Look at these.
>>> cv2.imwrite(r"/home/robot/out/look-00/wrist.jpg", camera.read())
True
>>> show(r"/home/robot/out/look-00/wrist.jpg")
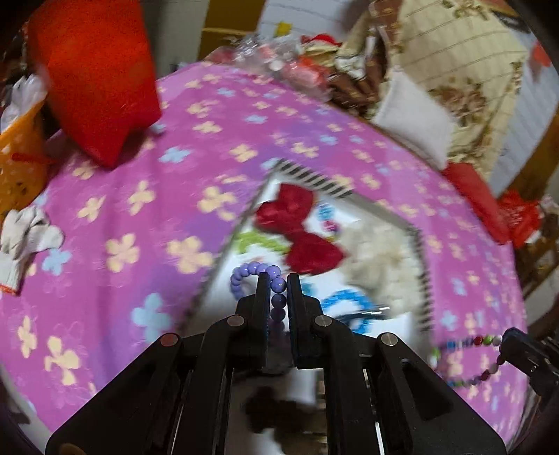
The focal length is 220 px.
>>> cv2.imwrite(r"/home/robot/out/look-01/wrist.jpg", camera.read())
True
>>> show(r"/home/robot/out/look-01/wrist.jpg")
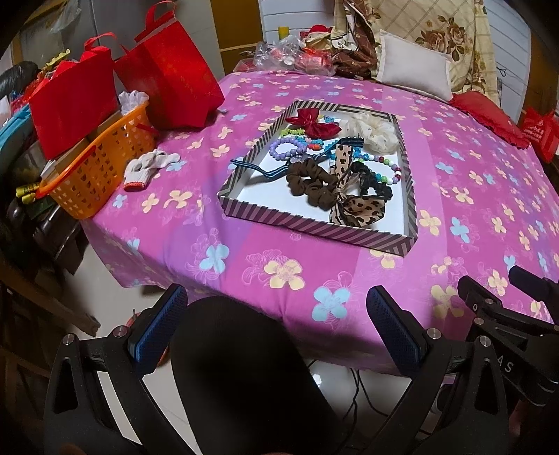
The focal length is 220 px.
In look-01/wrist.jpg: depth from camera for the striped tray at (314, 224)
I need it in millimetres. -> The striped tray at (314, 224) sits about 215 mm away.
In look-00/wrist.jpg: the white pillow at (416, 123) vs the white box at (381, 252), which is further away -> The farther one is the white pillow.
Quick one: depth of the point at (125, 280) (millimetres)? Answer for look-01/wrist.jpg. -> That's 519 mm.
